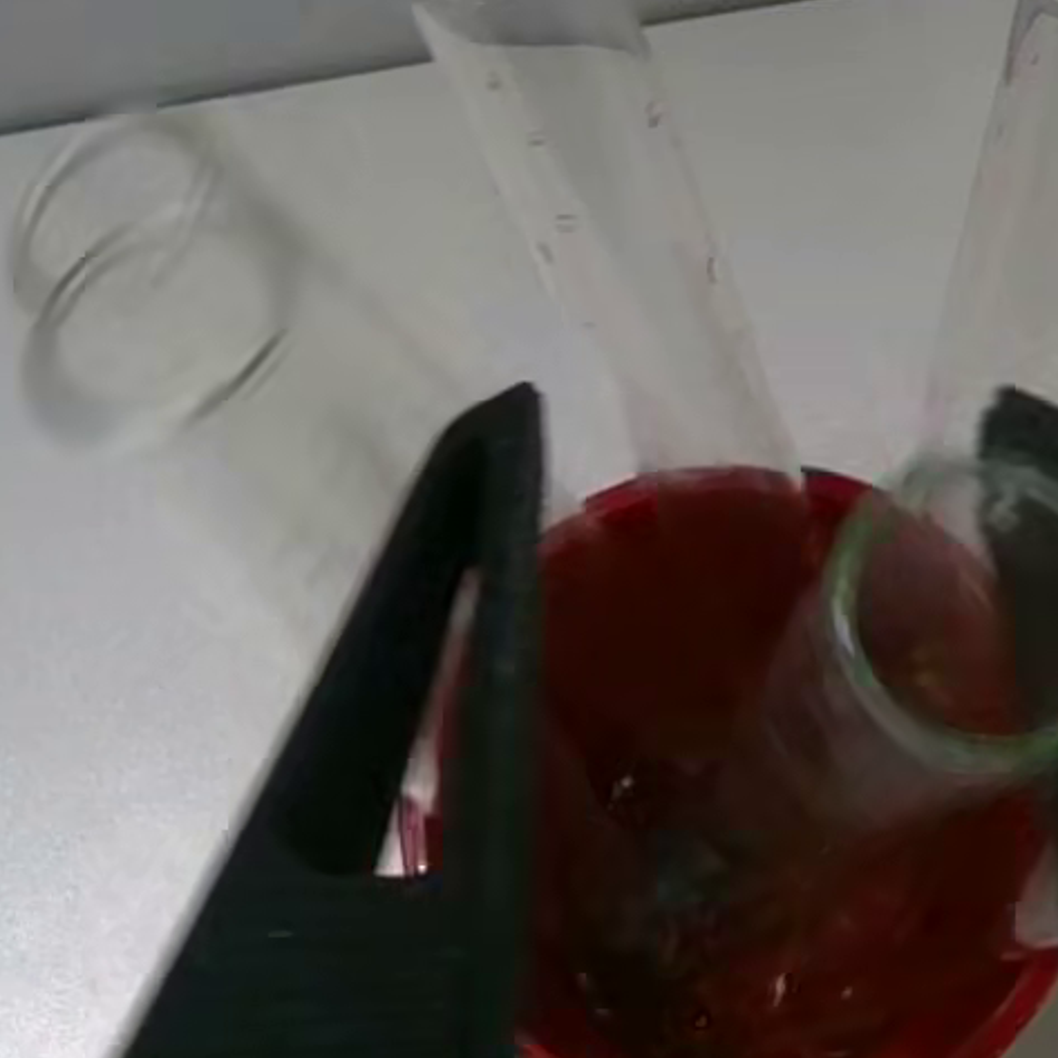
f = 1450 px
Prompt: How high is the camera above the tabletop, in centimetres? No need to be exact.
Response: 26

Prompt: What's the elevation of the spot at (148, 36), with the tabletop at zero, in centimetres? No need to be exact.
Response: 2

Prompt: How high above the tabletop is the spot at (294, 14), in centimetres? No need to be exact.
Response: 2

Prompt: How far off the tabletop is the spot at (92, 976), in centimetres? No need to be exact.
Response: 0

